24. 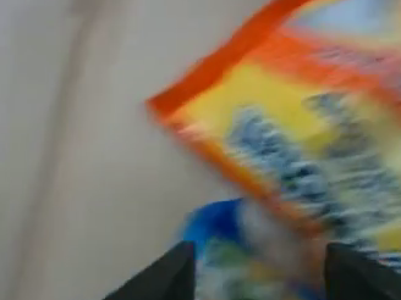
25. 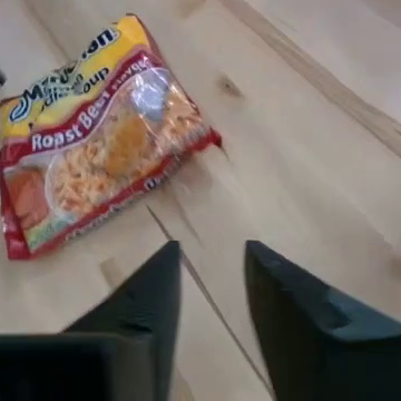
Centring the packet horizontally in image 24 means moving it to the left.
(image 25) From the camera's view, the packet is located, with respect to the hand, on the left.
